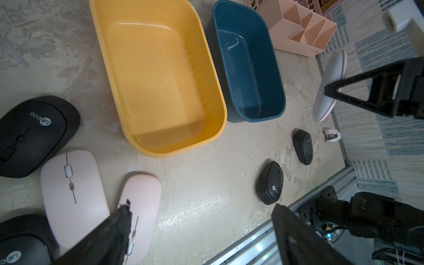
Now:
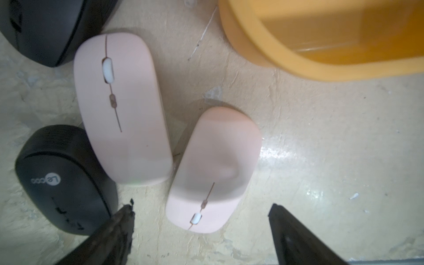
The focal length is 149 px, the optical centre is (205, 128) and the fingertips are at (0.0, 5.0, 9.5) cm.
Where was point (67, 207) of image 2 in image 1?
out of view
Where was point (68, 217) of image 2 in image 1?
out of view
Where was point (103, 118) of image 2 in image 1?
[64, 198]
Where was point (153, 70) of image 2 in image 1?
[96, 164]
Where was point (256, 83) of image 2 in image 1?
[153, 159]
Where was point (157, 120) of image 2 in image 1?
[99, 191]
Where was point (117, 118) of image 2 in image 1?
[74, 196]
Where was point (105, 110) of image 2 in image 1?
[65, 193]
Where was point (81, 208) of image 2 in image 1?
out of view
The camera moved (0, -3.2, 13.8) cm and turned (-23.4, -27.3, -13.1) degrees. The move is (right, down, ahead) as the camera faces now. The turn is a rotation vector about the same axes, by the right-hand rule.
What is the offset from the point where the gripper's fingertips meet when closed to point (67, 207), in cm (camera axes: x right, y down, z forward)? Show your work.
Same point in image 1: out of view, so can't triangulate
Depth by eye ≈ 11.1 cm
Right of the camera ≈ -10.4 cm
Down from the camera ≈ 5.5 cm
Offset = (right, down, depth) - fingertips = (-10.4, 5.5, 11.1) - (0.0, 5.0, 9.5) = (-10.4, 0.5, 1.6) cm
Would the fingertips close on that exact spot? no
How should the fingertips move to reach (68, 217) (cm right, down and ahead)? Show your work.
Same point in image 1: out of view, so can't triangulate
Depth by eye ≈ 11.5 cm
Right of the camera ≈ -10.7 cm
Down from the camera ≈ 6.5 cm
Offset = (right, down, depth) - fingertips = (-10.7, 6.5, 11.5) - (0.0, 5.0, 9.5) = (-10.7, 1.5, 2.0) cm
Would the fingertips close on that exact spot? no
